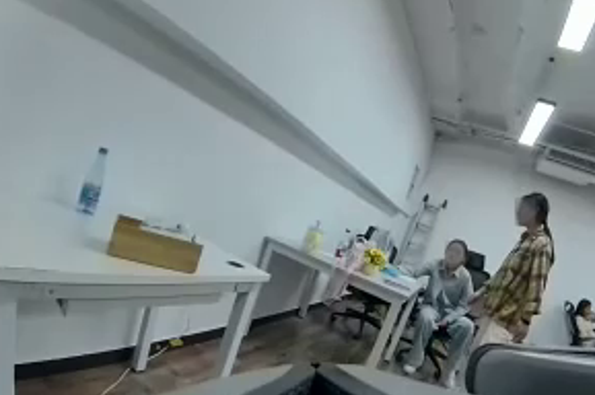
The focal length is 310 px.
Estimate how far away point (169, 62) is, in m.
1.067
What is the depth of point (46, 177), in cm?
82.5
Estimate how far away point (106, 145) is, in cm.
97.3
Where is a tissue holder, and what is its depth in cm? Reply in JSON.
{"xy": [155, 243], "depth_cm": 68.5}
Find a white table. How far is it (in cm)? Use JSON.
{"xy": [66, 270], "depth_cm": 48.0}
